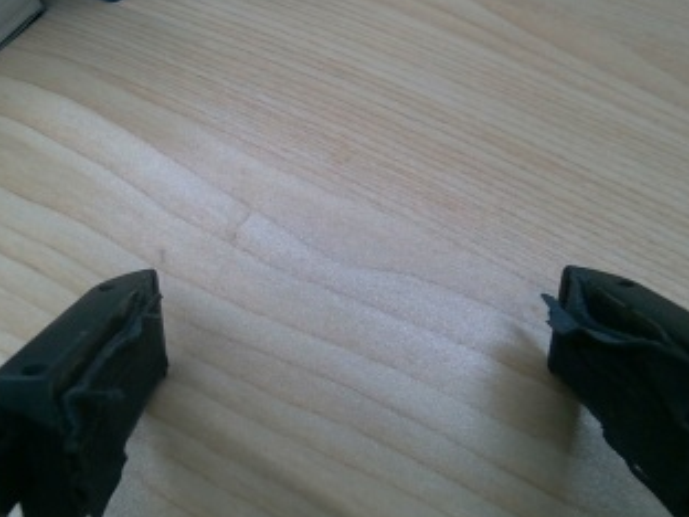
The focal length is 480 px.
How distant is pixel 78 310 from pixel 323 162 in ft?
0.26

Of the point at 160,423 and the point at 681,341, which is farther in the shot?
the point at 160,423

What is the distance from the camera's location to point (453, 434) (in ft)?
0.34

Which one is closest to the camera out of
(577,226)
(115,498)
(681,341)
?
(681,341)

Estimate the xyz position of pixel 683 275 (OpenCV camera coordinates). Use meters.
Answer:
(0.084, 0.004, 0.124)

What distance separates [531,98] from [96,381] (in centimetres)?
14.2

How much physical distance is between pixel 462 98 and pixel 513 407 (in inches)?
3.60

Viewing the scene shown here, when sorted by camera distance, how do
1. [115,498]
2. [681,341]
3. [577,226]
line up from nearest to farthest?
[681,341] → [115,498] → [577,226]

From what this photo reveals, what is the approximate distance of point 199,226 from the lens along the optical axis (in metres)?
0.12

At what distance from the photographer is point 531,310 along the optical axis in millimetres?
117

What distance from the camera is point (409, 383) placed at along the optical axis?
10.8cm

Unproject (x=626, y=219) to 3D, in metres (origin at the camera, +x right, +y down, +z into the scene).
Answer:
(0.074, -0.010, 0.131)

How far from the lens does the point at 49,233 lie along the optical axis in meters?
0.12

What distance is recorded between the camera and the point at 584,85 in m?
0.15

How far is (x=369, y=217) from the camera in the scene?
4.99 inches

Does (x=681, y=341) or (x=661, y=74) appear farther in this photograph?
(x=661, y=74)

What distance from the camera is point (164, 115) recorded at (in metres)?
0.14

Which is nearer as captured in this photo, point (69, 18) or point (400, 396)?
point (400, 396)

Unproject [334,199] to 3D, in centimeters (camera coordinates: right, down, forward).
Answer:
(-0.3, -1.6, 12.9)

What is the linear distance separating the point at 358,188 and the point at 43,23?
0.409ft

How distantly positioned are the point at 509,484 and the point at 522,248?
56mm

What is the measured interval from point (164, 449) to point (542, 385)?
0.08m

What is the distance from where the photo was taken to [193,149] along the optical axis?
0.13 metres
